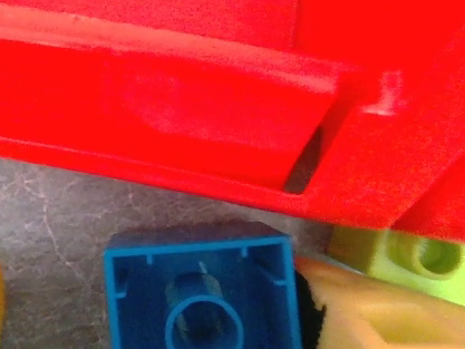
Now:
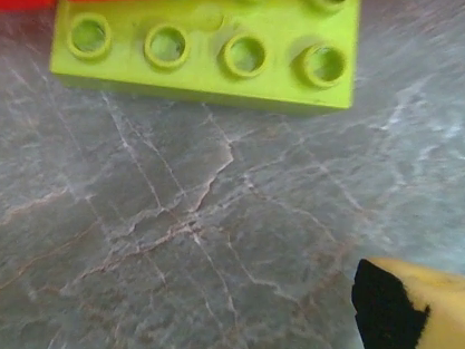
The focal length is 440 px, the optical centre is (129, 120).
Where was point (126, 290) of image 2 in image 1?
out of view
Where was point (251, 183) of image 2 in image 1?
out of view
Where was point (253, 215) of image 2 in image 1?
out of view
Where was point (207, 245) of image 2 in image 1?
out of view
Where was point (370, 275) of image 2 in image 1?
on the gripper
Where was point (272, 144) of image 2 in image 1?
out of view
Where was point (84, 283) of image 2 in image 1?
out of view
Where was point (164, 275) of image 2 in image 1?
out of view
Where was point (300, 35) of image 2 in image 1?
out of view
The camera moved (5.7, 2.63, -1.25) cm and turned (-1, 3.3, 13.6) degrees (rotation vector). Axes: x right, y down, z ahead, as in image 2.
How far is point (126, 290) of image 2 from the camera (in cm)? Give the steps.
Same point in image 1: out of view, so can't triangulate
Depth by eye ≈ 10.6 cm
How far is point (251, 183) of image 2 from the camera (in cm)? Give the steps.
Same point in image 1: out of view, so can't triangulate
Depth by eye ≈ 10.8 cm
